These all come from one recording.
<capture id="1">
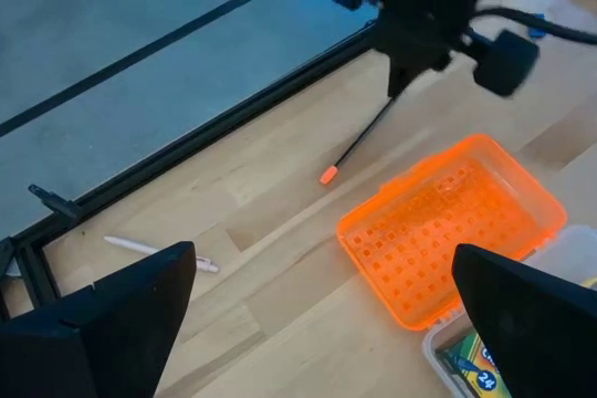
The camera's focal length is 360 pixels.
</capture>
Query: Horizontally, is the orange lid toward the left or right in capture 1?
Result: right
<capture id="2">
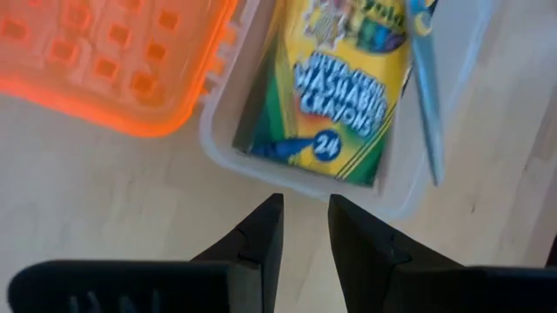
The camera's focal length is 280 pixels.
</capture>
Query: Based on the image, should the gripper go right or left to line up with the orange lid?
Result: left
